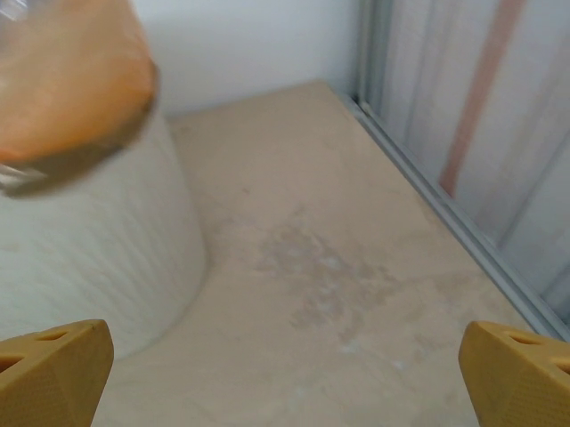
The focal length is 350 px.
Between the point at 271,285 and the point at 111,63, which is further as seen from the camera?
the point at 271,285

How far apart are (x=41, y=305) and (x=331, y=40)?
2.076 feet

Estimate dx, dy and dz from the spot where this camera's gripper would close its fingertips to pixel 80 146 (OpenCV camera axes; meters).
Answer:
(-0.106, -0.068, 0.088)

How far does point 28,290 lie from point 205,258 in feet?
0.690

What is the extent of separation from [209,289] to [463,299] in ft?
0.920

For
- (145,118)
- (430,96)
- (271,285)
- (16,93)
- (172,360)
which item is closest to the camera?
(16,93)

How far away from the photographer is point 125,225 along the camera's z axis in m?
0.236

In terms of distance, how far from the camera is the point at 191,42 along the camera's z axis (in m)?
0.596

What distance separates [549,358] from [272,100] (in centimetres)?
64.5

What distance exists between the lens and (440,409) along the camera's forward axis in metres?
0.307

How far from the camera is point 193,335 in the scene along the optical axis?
373mm

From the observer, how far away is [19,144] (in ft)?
0.526

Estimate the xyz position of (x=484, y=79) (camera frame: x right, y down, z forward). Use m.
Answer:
(0.232, -0.152, 0.401)

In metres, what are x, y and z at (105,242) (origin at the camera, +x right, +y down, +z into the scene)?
(-0.117, 0.020, 0.229)

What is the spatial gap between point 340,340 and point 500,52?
34.7cm

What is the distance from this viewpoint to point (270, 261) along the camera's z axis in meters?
0.427

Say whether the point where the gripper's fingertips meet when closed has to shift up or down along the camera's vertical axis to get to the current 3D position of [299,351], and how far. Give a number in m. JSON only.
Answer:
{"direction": "down", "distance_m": 0.108}

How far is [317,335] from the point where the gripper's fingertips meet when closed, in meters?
0.286

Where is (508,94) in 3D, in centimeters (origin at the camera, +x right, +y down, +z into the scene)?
(24.4, -12.6, 37.6)

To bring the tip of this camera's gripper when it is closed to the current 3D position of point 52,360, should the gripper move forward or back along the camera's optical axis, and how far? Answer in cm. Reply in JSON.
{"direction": "back", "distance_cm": 2.1}

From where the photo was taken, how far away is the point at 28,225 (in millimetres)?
188

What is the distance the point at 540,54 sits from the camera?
32.9 centimetres

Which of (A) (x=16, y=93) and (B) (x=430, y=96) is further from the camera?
(B) (x=430, y=96)

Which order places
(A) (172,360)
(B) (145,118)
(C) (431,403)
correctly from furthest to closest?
(A) (172,360) → (C) (431,403) → (B) (145,118)

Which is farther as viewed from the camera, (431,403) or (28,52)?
(431,403)

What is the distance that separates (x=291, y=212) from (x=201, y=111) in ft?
1.028

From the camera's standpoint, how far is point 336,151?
0.547m
